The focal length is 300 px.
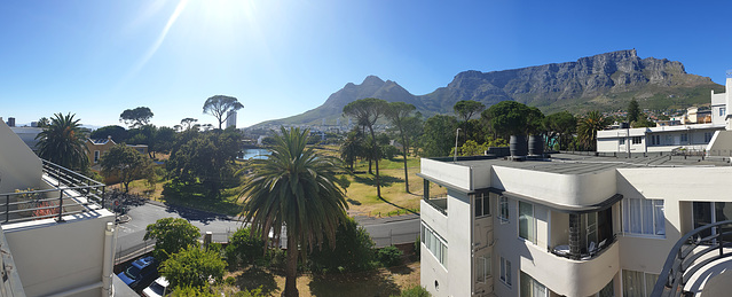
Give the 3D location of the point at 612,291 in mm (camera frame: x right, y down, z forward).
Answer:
(9165, 5330, 11110)

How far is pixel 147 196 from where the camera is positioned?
4629cm

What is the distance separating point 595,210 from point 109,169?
2437 inches

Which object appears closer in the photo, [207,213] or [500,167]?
[500,167]

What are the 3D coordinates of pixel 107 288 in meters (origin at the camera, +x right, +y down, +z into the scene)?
(-6.42, 3.47, 7.38)

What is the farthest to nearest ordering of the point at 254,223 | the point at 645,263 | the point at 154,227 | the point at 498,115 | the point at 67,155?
the point at 498,115, the point at 67,155, the point at 154,227, the point at 254,223, the point at 645,263

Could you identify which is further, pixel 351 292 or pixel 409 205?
pixel 409 205

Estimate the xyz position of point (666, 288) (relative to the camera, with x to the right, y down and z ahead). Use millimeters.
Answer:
(5301, 2469, 5275)

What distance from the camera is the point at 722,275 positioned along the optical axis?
6.39 metres

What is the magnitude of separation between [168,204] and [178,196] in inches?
106

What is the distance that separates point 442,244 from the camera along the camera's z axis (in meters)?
15.3

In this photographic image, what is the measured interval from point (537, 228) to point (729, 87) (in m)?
27.5

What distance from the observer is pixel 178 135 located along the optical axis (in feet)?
220

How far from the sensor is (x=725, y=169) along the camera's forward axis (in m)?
9.47

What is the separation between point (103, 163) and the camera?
48.2 m

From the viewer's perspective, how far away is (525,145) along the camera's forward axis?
1743 centimetres

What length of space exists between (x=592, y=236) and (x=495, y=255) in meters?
3.71

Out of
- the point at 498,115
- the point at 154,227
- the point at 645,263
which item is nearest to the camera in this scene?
the point at 645,263

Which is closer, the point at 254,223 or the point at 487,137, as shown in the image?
the point at 254,223

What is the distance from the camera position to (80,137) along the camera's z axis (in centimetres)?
3805

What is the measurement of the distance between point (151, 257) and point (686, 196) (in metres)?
28.1

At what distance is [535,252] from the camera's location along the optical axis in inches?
425

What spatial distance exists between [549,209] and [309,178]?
1169 cm
